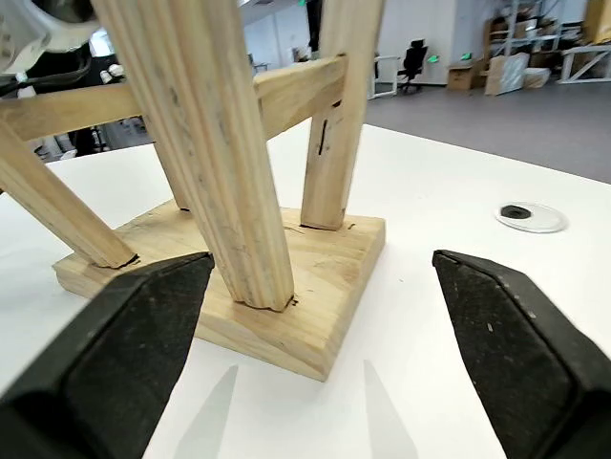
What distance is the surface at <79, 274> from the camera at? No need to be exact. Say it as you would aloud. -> twenty-four centimetres
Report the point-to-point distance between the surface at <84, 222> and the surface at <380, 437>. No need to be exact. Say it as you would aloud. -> twenty-four centimetres
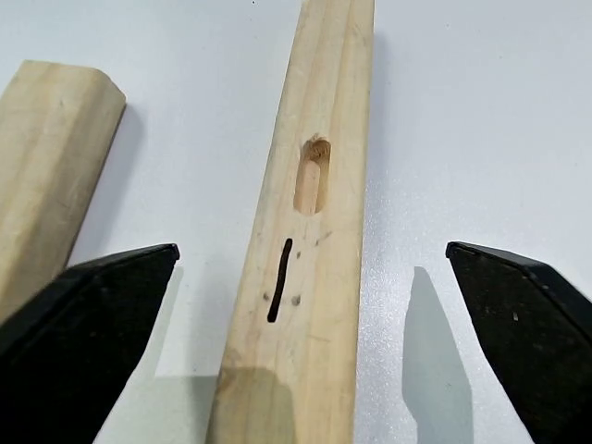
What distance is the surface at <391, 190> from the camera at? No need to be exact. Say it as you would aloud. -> thirteen centimetres
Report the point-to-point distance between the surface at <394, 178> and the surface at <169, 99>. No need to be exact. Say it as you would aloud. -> twelve centimetres
